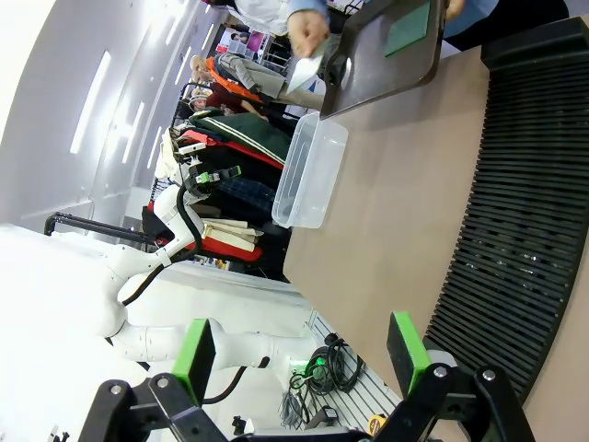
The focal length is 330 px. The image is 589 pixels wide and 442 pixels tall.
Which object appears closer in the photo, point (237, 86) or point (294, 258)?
point (294, 258)

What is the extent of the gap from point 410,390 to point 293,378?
912 millimetres

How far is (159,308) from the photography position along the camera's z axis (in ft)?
6.24

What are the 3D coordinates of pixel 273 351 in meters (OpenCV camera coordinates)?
(-0.065, 0.381, 0.979)

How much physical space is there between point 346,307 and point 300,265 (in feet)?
1.07

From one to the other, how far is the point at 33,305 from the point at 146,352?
1.50 m

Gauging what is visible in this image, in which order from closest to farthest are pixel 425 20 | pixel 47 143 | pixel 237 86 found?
pixel 425 20 → pixel 47 143 → pixel 237 86

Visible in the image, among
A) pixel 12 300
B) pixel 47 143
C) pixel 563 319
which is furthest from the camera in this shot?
pixel 47 143

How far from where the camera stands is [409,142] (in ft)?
1.97

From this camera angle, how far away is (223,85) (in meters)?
3.22

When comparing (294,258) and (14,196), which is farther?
(14,196)

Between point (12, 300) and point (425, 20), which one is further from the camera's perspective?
point (12, 300)

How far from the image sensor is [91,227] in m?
2.04

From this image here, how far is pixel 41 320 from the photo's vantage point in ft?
5.46

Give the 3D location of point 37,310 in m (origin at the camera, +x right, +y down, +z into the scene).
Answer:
(-1.681, 0.539, 1.649)

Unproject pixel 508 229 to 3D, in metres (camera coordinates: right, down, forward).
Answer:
(0.250, 0.002, 0.333)

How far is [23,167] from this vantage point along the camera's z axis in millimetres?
1838

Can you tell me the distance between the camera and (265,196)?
207.4 cm

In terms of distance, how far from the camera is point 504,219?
1.114 ft

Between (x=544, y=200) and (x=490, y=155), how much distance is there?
11.2cm

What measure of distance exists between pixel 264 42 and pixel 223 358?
7193 millimetres

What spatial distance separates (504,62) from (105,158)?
4.73m

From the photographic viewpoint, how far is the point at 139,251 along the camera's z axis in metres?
0.93
